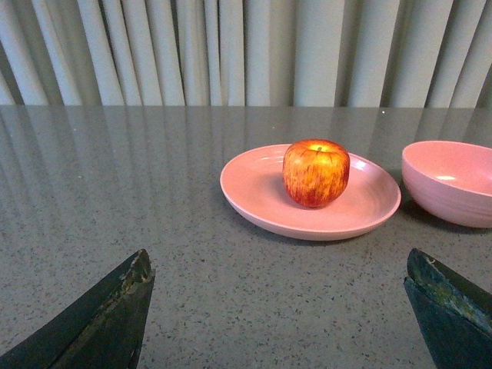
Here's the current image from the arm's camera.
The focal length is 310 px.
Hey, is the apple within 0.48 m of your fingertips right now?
yes
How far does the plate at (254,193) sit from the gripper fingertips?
0.25 m
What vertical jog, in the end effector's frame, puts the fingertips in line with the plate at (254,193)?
down by 0.11 m
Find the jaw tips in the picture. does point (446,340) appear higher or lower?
lower
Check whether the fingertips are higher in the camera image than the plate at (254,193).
no
